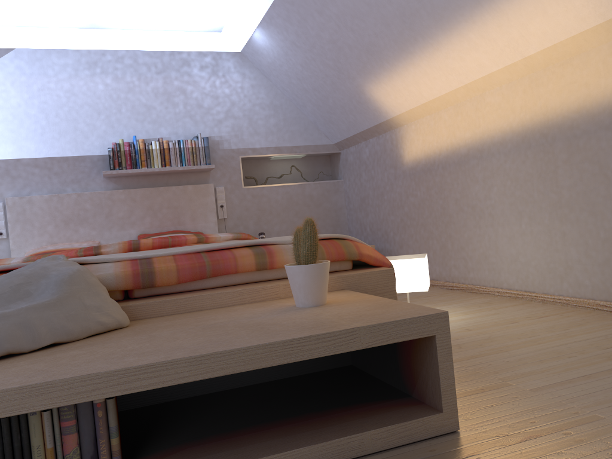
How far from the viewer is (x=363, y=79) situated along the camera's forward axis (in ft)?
13.0

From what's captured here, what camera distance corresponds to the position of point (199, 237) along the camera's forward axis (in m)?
3.67

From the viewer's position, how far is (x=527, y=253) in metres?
2.99

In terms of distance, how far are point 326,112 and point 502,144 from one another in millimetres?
2022

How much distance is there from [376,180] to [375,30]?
1.48 m

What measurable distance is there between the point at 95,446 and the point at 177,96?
4021 millimetres

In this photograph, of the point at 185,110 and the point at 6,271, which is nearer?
the point at 6,271

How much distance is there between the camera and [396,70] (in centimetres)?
359

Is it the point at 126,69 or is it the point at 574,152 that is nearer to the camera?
the point at 574,152

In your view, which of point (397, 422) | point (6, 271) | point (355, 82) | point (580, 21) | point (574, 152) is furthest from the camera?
point (355, 82)

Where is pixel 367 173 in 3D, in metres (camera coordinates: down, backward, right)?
(-0.50, -4.75, 0.55)

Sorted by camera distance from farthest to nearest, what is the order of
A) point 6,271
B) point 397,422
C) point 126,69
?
point 126,69 → point 6,271 → point 397,422

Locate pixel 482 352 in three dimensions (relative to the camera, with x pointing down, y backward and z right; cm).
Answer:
(47, -203, 67)

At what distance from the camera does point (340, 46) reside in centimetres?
379

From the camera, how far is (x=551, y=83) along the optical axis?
2.71 metres

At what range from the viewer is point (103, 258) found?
1.88m

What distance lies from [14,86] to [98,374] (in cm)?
405

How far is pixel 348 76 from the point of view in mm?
4057

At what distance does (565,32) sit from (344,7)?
4.70ft

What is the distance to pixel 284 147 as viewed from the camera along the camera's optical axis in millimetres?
5057

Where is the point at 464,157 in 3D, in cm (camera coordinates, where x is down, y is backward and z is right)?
(-47, -343, 103)

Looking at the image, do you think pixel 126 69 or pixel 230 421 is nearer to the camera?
pixel 230 421

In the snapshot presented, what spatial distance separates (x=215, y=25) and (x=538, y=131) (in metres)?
3.05
